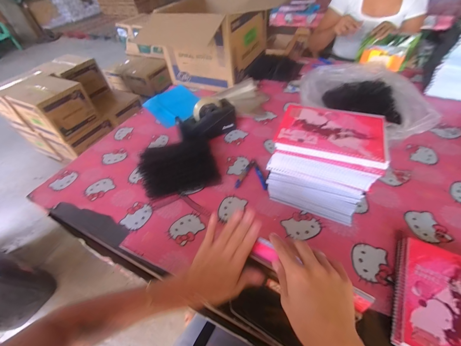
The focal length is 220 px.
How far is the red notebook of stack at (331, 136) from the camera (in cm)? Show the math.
Opposite edges: (274, 136), (389, 155)
Actual span parallel to the image plane ≈ 23.9 cm
Span in pixels = √((389 − 274)² + (155 − 136)²) = 117 px
Depth = focal length × actual span / span in pixels = 220 × 23.9 / 117 = 44.9 cm
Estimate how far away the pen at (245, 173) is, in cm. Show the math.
Opposite edges: (253, 160), (234, 187)
Actual span parallel to the image plane ≈ 9.5 cm
Span in pixels = √((253 − 234)² + (187 − 160)²) = 33 px
Depth = focal length × actual span / span in pixels = 220 × 9.5 / 33 = 63.3 cm
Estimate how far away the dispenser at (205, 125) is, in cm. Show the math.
Opposite edges: (180, 135), (235, 112)
Actual span parallel to the image plane ≈ 20.0 cm
Span in pixels = √((235 − 180)² + (135 − 112)²) = 60 px
Depth = focal length × actual span / span in pixels = 220 × 20.0 / 60 = 73.3 cm
